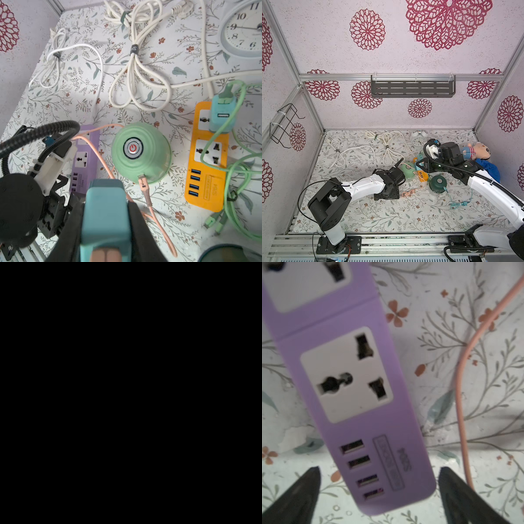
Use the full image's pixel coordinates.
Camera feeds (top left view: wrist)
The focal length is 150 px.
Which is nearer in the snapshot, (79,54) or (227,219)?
(227,219)

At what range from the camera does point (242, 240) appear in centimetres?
24.2

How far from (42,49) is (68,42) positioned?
8.54 inches

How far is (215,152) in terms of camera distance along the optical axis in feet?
0.831

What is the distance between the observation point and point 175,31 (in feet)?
1.228

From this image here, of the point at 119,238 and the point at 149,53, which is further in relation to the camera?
the point at 149,53

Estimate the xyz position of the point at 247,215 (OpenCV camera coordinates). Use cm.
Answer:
(16.5, 11.4, 24.8)

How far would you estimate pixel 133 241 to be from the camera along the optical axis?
0.072 meters

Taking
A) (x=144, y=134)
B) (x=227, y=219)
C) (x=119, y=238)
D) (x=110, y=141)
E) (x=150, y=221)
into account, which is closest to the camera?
(x=119, y=238)

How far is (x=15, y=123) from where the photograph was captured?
1.680ft

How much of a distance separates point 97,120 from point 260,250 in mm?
349

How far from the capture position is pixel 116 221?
3.00 inches

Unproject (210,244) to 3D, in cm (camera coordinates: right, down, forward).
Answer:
(11.7, 16.1, 25.0)

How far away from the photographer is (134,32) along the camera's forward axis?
36.5cm

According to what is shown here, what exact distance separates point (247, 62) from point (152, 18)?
0.223 meters

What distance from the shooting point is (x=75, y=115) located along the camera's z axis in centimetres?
41.4

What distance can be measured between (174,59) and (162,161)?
0.248 metres
